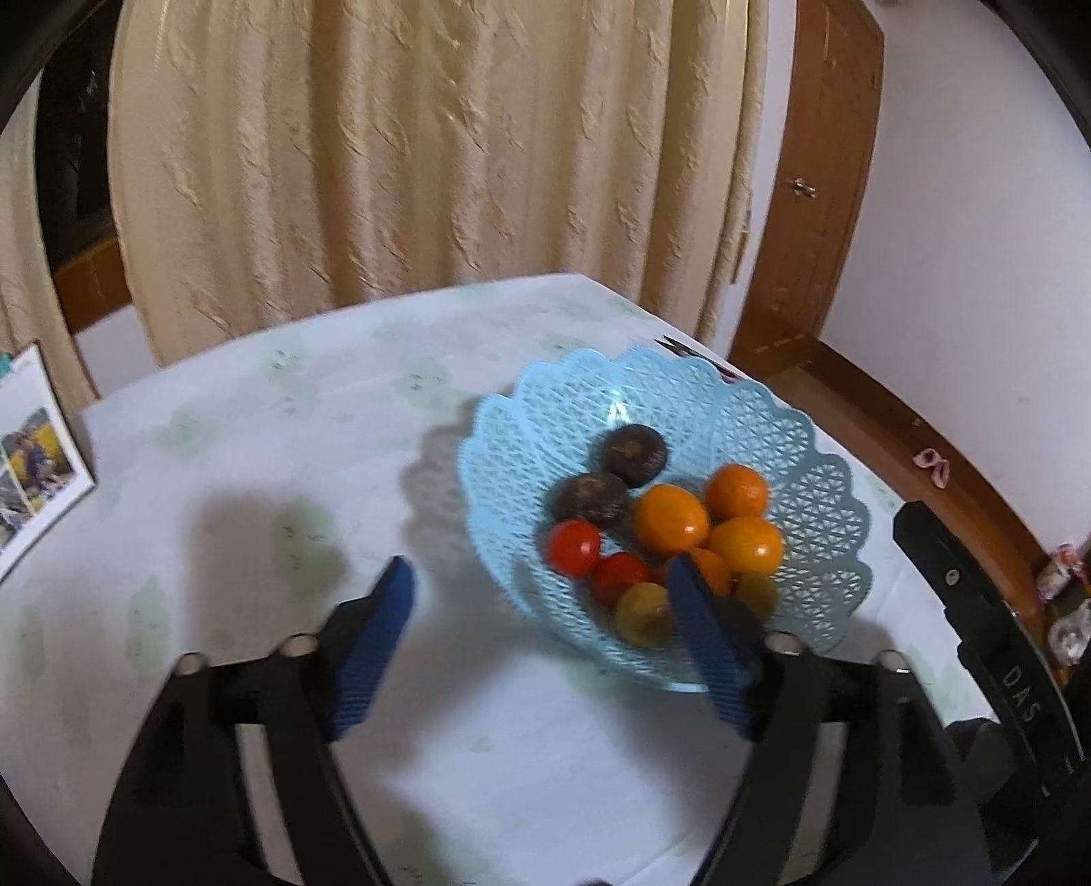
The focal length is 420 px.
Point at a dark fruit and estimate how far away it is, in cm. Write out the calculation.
Position in the image: (634, 450)
Edges: (607, 434), (661, 471)
Size in the image = √((661 - 607)² + (471 - 434)²) = 65 px
Physical size ≈ 3.9 cm
Distance from the camera = focal length × physical size / size in the image = 420 × 3.9 / 65 = 25.2 cm
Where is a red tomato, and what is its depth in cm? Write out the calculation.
Position in the image: (573, 546)
Edges: (569, 576), (577, 520)
Size in the image = √((577 - 569)² + (576 - 520)²) = 57 px
Physical size ≈ 2.7 cm
Distance from the camera = focal length × physical size / size in the image = 420 × 2.7 / 57 = 19.9 cm
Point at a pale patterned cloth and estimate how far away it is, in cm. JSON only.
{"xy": [305, 158], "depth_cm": 43.5}
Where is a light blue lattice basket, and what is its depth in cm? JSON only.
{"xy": [532, 438], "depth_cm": 24.1}
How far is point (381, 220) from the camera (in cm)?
57.1
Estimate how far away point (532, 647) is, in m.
0.179
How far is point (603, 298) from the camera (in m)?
0.479
